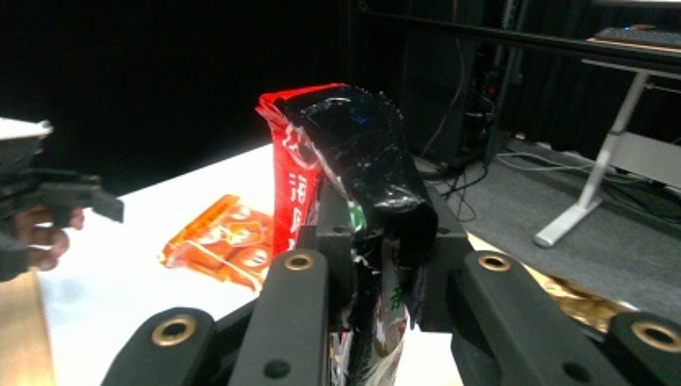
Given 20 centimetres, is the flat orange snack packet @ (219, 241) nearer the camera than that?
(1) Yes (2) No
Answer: 2
